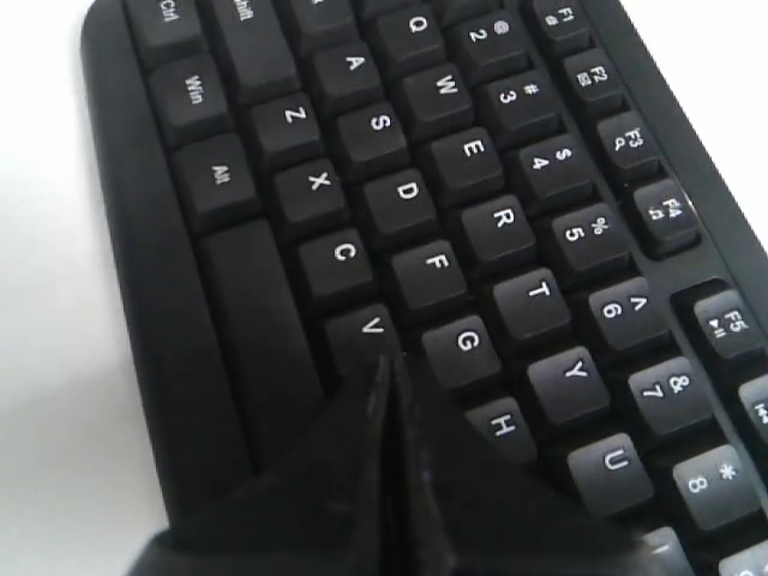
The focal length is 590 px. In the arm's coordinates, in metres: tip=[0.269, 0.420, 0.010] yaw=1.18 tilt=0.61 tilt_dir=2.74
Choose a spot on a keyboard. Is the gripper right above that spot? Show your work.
Keyboard: pixel (473, 186)
Where the gripper would land: (389, 429)
Error right in the image ≈ 0.021 m
Error up in the image ≈ 0.057 m
Image right, in the arm's axes = (cos(yaw), sin(yaw)) = (cos(1.18), sin(1.18)) = (0.381, 0.925)
Image up, in the arm's axes = (-sin(yaw), cos(yaw)) = (-0.925, 0.381)
Move = error right × image right + error up × image up = 0.021 × (0.381, 0.925) + 0.057 × (-0.925, 0.381) = (-0.045, 0.041) m
Goal = tip + move = (0.269, 0.420) + (-0.045, 0.041) = (0.224, 0.461) m
Length of the move = √((-0.045)² + 0.041²) = 0.061 m
Lined up (within 0.02 m)? 0.061 ≥ 0.02, so no
